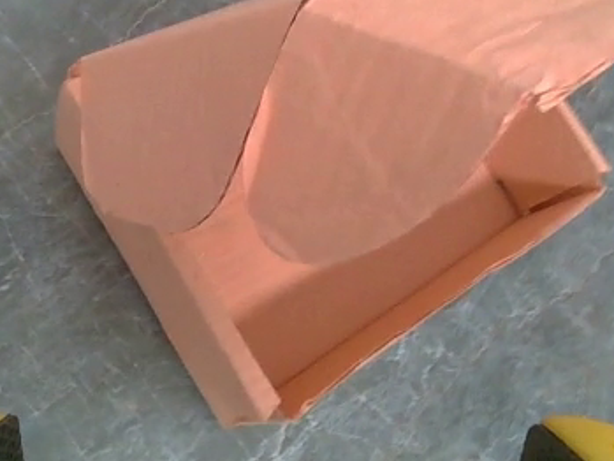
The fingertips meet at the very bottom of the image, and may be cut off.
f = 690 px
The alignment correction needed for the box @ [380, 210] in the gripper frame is 12 mm to the right and 34 mm up.
